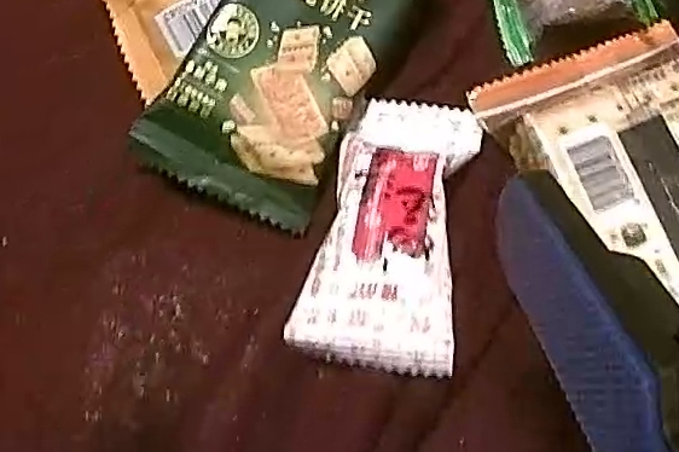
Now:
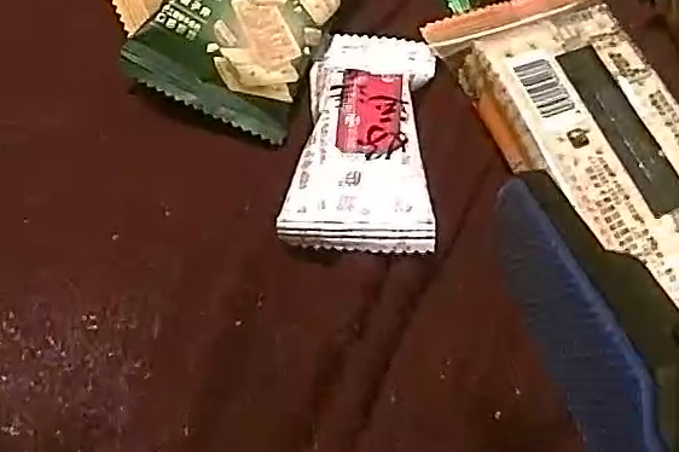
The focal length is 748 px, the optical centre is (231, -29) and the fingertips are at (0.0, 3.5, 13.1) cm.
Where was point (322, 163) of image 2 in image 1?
[336, 270]
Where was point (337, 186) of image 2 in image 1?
[349, 298]
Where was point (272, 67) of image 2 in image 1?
[295, 146]
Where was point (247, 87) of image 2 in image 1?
[267, 169]
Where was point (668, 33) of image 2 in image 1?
out of view
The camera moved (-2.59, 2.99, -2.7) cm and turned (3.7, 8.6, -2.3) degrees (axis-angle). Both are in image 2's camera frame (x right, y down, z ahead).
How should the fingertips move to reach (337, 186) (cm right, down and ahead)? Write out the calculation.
Same point in image 1: (349, 298)
Lens distortion: too large to triangulate
Depth ≈ 17.7 cm
Right of the camera ≈ 2.6 cm
Down from the camera ≈ 5.3 cm
From the fingertips = (right, down, depth) - fingertips = (2.6, 5.3, 17.7) - (0.0, 3.5, 13.1) = (2.6, 1.8, 4.6) cm
Between the fingers? no
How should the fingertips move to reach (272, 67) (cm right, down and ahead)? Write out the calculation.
Same point in image 1: (295, 146)
Lens distortion: small
Without the rotation = (295, 146) rotated by (-3.7, -8.6, 2.3) degrees = (174, 198)
Shift in y = 198 - 67 = 131 px
Pixels from centre = 198 - (-29) = 227 px
Depth = (focal length × move down - pixels from centre × move ahead) / shift = (748 × 2.99 - 227 × (-2.7)) / 131 = (2236.52 - (-612.9)) / 131 = 2849.42 / 131 = 21.8 cm
Right of the camera = (x - centre x) × depth / focal length = (272 - 231) × 21.8 / 748 = 1.2 cm
Down from the camera = (y - centre y) × depth / focal length = (67 - (-29)) × 21.8 / 748 = 2.8 cm
From the fingertips = (right, down, depth) - fingertips = (1.2, 2.8, 21.8) - (0.0, 3.5, 13.1) = (1.2, -0.7, 8.7) cm
Between the fingers? no
